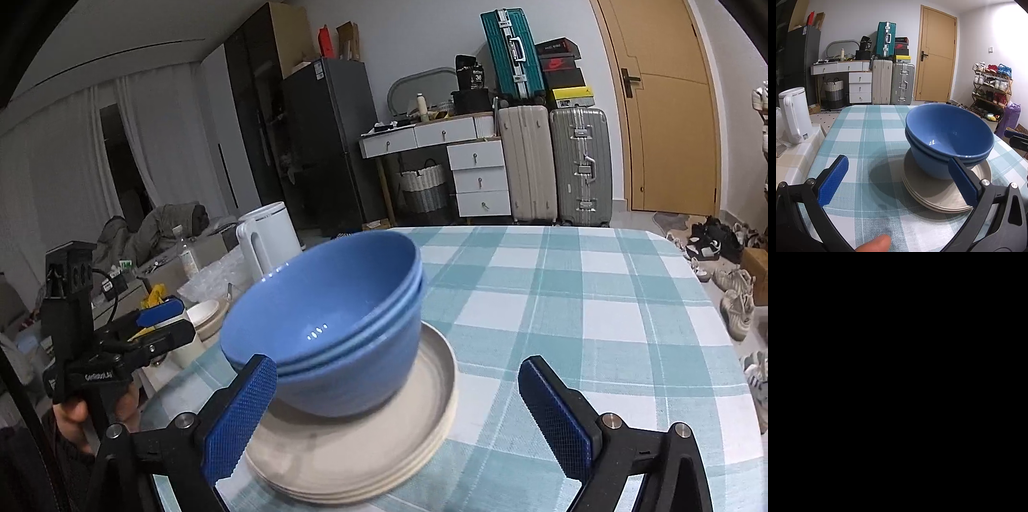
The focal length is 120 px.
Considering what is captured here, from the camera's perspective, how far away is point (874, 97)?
7.488 feet

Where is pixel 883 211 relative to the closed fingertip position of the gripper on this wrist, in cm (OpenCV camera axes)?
(-3.3, 17.0, 9.0)

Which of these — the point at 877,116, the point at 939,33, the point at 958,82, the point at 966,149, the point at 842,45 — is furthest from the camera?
the point at 958,82

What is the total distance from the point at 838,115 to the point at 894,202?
580 mm

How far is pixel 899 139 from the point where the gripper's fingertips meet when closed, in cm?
36.9

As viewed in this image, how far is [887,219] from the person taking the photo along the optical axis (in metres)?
0.202

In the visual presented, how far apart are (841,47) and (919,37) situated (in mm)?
1898

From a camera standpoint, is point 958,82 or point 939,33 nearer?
point 939,33

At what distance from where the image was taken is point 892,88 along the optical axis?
2.278 metres

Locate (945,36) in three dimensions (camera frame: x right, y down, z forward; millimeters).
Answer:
(1256, -2447, 2450)

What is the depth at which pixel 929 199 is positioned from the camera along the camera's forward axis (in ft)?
0.733

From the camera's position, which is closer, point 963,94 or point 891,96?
point 891,96

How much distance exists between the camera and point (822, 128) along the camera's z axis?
0.685m

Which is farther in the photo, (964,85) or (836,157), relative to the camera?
(964,85)

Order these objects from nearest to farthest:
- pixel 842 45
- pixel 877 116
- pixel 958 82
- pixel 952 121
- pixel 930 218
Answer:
1. pixel 930 218
2. pixel 952 121
3. pixel 877 116
4. pixel 842 45
5. pixel 958 82

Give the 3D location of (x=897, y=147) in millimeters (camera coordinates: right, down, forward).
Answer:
(-18, 83, 447)

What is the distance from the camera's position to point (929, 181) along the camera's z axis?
269mm

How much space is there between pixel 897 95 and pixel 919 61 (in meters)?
1.189

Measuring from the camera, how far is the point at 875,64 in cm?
195.7

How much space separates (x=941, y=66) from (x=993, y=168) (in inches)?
125.94

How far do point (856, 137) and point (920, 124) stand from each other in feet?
0.972

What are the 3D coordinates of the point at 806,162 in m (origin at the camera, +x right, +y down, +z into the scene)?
(-0.452, 0.180, 0.409)

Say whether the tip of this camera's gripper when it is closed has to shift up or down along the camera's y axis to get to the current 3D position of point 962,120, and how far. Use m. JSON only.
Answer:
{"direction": "up", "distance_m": 0.043}

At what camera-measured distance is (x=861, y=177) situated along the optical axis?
302 mm

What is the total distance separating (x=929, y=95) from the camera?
3224 millimetres

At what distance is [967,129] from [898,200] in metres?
0.263

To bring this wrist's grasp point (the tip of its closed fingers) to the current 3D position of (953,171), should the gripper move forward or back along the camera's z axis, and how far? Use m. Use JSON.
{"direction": "back", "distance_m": 0.028}
